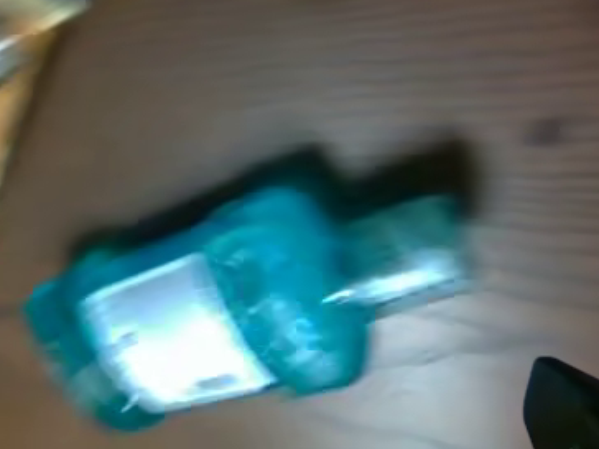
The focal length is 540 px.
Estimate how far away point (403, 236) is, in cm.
16.3
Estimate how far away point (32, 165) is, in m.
0.221
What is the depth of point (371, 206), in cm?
18.1
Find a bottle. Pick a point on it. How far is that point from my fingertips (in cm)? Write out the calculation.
Where the fingertips would meet: at (237, 418), depth ~ 9.5 cm
Bottle: at (208, 310), depth ~ 17.3 cm
Ahead = object depth - fingertip depth = 17.3 - 9.5 = 7.8 cm
Right of the fingertips ~ -1.0 cm
Down from the fingertips ~ -0.7 cm
Distance = sqrt(ahead**2 + right**2 + down**2) = sqrt(7.8**2 + (-1.0)**2 + (-0.7)**2) = 7.9 cm
